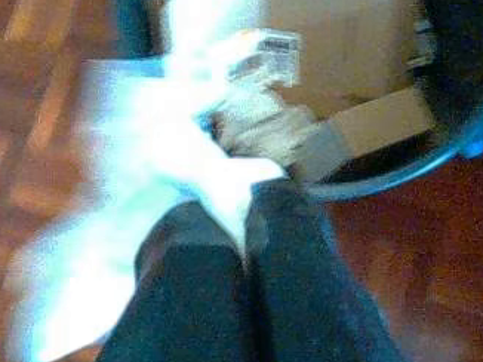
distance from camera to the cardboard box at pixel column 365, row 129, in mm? 490 mm
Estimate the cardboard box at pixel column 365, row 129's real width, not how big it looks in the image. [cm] 4.0 cm
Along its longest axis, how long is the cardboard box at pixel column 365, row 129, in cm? 12.0 cm
